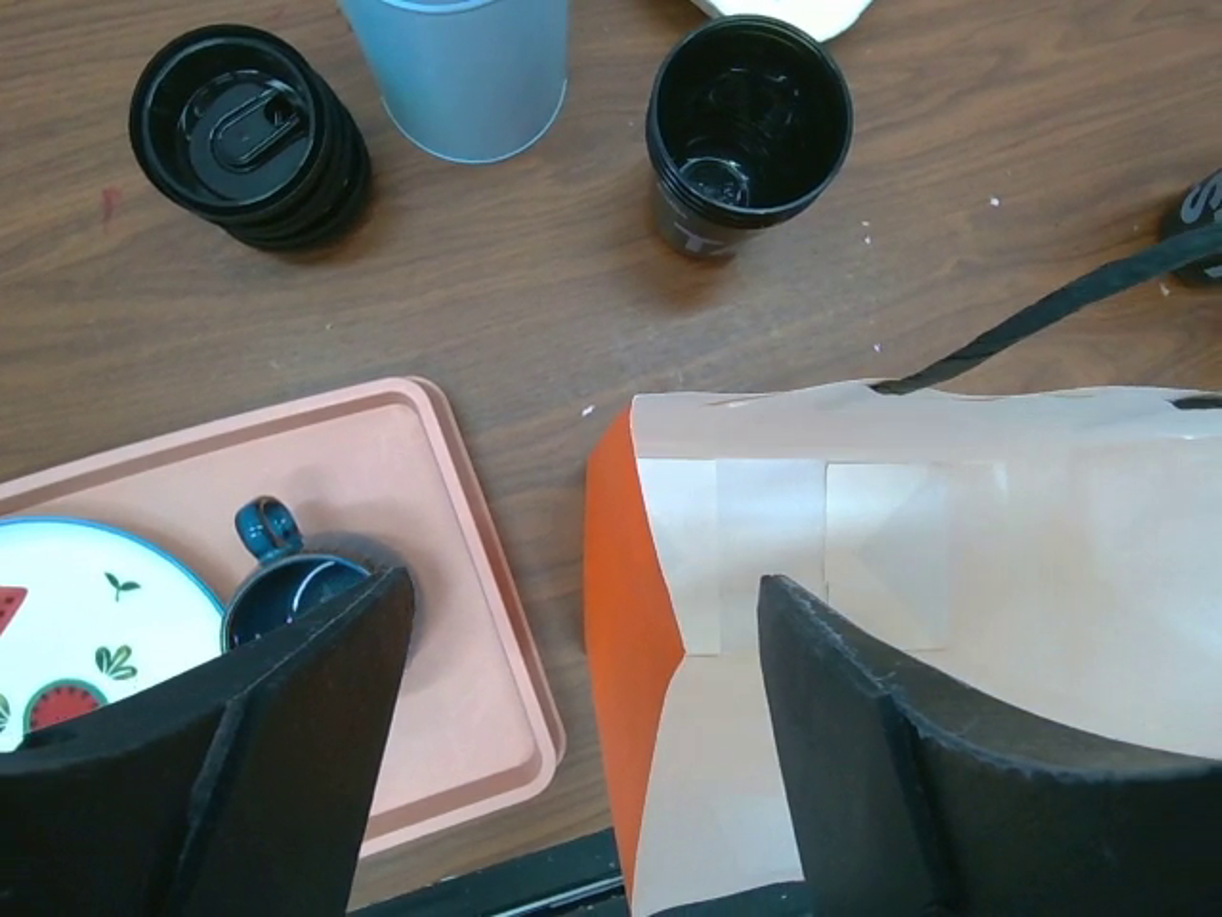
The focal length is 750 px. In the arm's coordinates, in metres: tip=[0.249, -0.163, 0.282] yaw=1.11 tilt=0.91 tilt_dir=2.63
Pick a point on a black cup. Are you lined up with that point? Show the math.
Black cup: pixel (749, 128)
Going straight down, the gripper lands at: (569, 538)
Gap right in the image ≈ 0.092 m
Gap up in the image ≈ 0.215 m
Image right, in the arm's axes = (cos(yaw), sin(yaw)) = (cos(1.11), sin(1.11)) = (0.445, 0.896)
Image up, in the arm's axes = (-sin(yaw), cos(yaw)) = (-0.896, 0.445)
Move = gap right * image right + gap up * image up = 0.092 * (0.445, 0.896) + 0.215 * (-0.896, 0.445) = (-0.152, 0.178) m
New position = tip + move = (0.249, -0.163) + (-0.152, 0.178) = (0.097, 0.015) m
Distance to move = sqrt((-0.152)^2 + 0.178^2) = 0.234 m
Lined up (within 0.02 m)? 0.234 >= 0.02, so no
